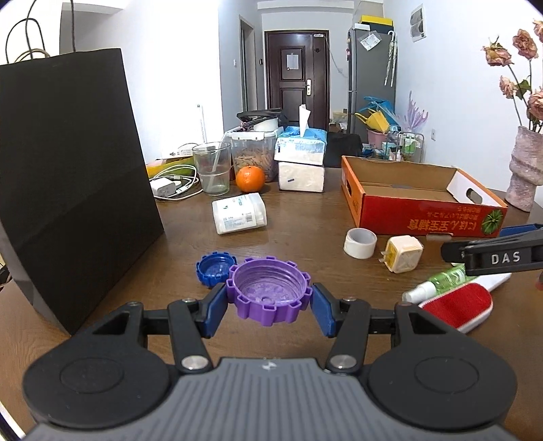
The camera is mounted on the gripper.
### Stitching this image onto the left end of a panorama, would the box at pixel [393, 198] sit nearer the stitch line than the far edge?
yes

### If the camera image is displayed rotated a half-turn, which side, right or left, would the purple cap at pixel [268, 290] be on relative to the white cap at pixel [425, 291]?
right

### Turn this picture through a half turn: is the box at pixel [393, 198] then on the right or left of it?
left

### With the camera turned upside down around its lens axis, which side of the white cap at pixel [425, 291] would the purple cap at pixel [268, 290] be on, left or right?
right

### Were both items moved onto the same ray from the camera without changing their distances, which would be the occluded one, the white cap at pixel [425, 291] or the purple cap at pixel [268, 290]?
the white cap

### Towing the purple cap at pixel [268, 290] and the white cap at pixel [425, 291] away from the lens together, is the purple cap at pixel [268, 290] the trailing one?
yes

